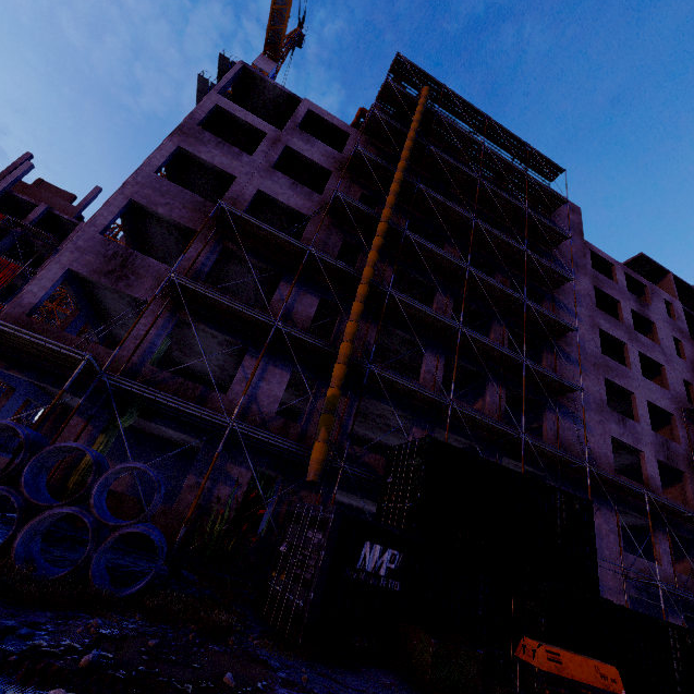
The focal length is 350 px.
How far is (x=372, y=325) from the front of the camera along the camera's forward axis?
17.0 meters

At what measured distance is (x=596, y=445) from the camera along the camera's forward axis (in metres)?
20.0

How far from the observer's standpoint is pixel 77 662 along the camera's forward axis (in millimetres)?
4243

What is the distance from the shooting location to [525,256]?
2134 cm

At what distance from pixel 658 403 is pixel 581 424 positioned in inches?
350

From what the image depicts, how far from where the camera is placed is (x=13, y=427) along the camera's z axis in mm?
6999

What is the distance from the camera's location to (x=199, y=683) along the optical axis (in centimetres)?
465

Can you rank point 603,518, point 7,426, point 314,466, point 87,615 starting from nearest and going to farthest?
point 87,615
point 7,426
point 314,466
point 603,518

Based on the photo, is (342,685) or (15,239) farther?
(15,239)

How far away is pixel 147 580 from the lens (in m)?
6.77

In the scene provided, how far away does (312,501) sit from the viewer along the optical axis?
1284 cm

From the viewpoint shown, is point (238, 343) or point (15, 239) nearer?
point (238, 343)

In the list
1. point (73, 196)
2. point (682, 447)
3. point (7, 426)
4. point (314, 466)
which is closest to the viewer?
point (7, 426)

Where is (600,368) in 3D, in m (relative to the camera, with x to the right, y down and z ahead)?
(16.72, 1.43, 23.00)

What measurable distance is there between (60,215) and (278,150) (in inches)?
1274

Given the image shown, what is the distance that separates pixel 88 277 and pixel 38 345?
14.0ft

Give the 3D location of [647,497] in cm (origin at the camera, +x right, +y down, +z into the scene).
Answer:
(1581, 790, 1837)

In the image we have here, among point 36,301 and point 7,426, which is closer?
point 7,426

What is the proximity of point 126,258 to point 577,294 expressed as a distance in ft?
91.5

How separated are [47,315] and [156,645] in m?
25.1

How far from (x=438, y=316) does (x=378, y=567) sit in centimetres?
1147

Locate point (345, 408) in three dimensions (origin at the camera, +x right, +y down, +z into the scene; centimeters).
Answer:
(-5, 253, 1449)

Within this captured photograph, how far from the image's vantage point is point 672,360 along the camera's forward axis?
2714 centimetres
